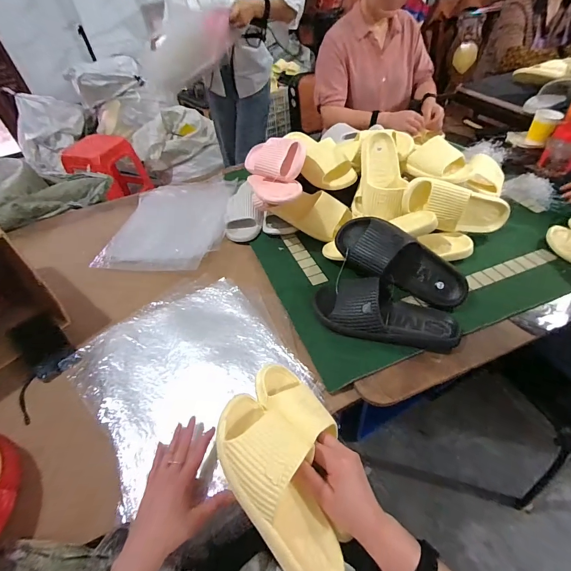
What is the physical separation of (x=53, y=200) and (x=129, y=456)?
0.987 metres

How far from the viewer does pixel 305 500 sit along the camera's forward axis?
0.421m

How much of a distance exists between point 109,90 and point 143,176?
27.70 inches

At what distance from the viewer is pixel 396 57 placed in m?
1.296

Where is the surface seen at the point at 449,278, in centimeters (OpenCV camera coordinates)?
(33.5, -1.5, 65.6)

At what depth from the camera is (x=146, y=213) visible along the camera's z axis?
100.9 cm

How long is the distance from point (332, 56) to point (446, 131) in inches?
21.15

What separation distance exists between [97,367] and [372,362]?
1.707 ft

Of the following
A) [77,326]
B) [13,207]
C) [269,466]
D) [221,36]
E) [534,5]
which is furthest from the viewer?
[534,5]

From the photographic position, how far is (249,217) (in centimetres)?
91.0

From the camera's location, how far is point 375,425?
1125 mm

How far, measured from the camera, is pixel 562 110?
1035 mm

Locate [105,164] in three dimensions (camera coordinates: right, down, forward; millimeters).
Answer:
(-1077, -720, 1922)

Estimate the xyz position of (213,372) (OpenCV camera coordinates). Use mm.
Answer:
(-132, 161, 594)

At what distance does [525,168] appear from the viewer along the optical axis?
1.072 meters

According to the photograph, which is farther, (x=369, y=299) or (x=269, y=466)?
(x=369, y=299)

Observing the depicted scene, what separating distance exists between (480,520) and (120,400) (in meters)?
1.167

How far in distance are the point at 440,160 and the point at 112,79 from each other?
2.482 metres

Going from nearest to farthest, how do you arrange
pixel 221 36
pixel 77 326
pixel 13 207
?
pixel 77 326 → pixel 13 207 → pixel 221 36

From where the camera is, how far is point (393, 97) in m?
1.371

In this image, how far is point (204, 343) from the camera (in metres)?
0.650

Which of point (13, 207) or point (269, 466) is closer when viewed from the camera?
point (269, 466)

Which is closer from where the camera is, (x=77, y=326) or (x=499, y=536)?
(x=77, y=326)
